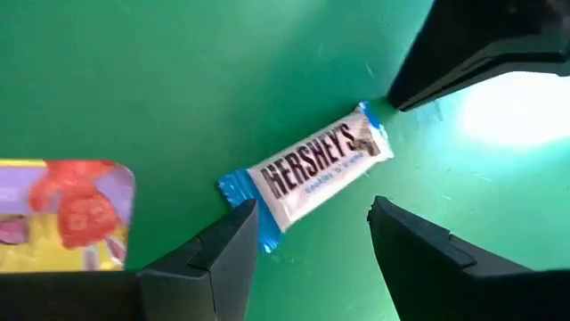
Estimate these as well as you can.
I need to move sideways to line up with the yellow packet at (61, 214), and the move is 77 mm to the left.
